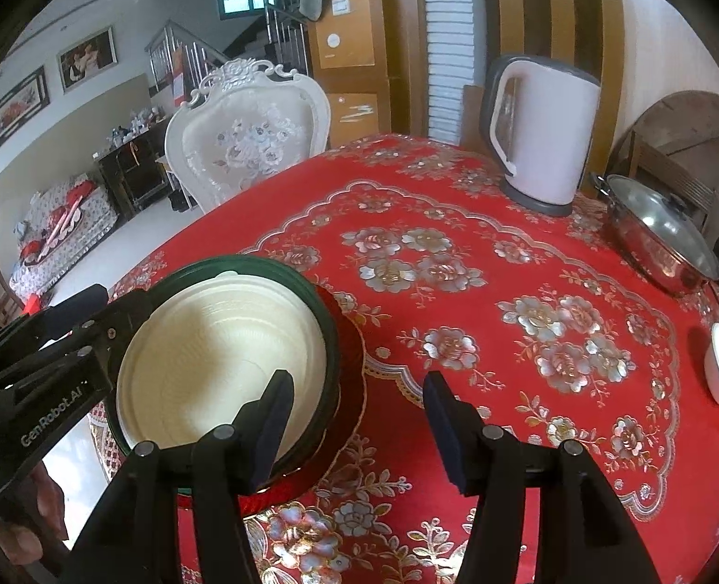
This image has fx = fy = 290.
Input: How far does the camera sit from point (399, 334)?
Output: 9.7in
Input: At what distance from the camera does point (556, 339) appear?
Output: 8.9in
Input: Is point (349, 492) less than 10in away from where the picture was taken? Answer yes or no.
Output: yes
Input: I'd like the distance from the camera to point (430, 358).
Output: 9.0in
Input: Depth estimate for point (519, 128), please.
Output: 13.1in
Input: Estimate how far from the lens point (133, 186) is.
Output: 85.9in
Input: What's the depth to point (127, 192)?
Output: 84.9in
